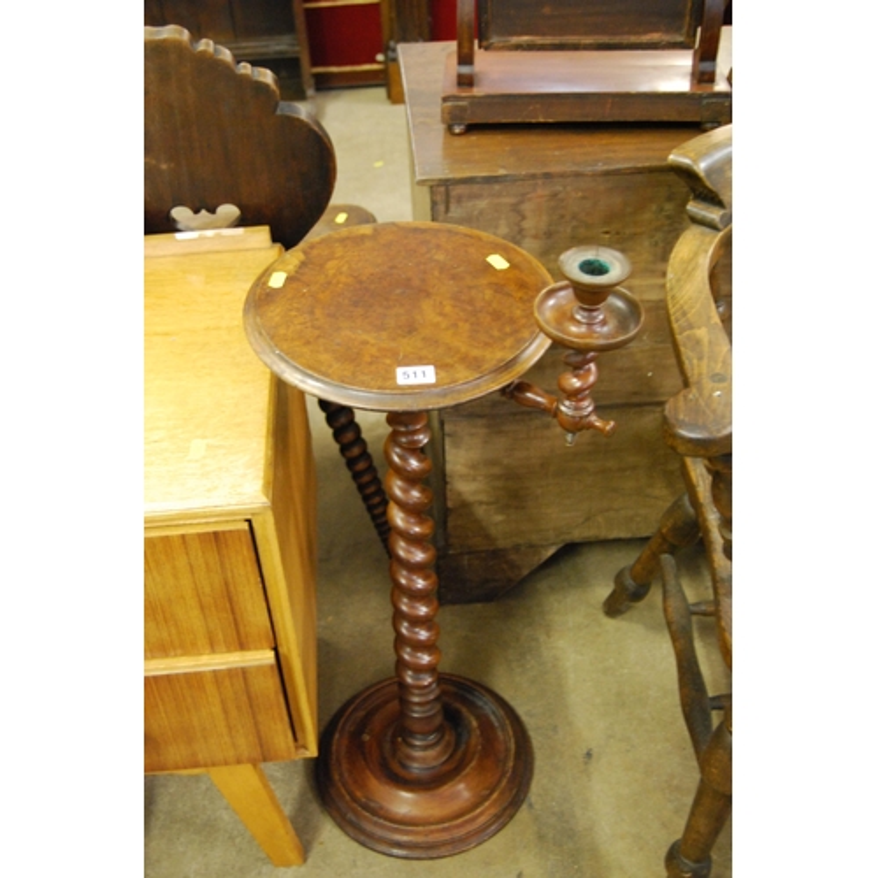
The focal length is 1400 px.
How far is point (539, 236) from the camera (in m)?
1.754
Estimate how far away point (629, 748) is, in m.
1.944
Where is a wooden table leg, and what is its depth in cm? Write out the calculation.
Location: (420, 715)
Endpoints: (406, 413), (431, 856)
Apparent size = sqrt((431 - 406)**2 + (856 - 413)**2) = 444 px
True size ~ 58.2 cm
Distance from the camera = focal length * true size / apparent size = 1400 * 58.2 / 444 = 183.5 cm
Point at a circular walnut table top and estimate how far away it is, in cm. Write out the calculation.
Location: (399, 315)
Endpoints: (244, 322), (532, 311)
Apparent size = sqrt((532 - 244)**2 + (322 - 311)**2) = 288 px
True size ~ 30.3 cm
Distance from the camera = focal length * true size / apparent size = 1400 * 30.3 / 288 = 147.3 cm
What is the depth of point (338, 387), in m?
1.395
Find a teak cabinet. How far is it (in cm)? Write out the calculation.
Location: (223, 534)
Endpoints: (202, 234), (276, 861)
Apparent size = sqrt((276 - 202)**2 + (861 - 234)**2) = 631 px
True size ~ 69.1 cm
Distance from the camera = focal length * true size / apparent size = 1400 * 69.1 / 631 = 153.3 cm
